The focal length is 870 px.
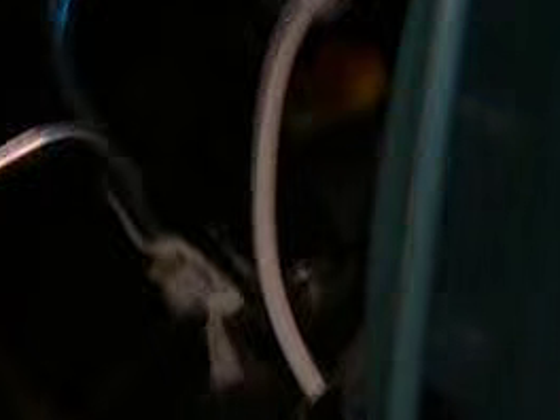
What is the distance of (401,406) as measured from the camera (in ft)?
0.265

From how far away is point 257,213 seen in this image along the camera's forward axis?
45.0cm

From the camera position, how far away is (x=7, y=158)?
0.361 m

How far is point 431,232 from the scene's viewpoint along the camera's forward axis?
0.267 feet
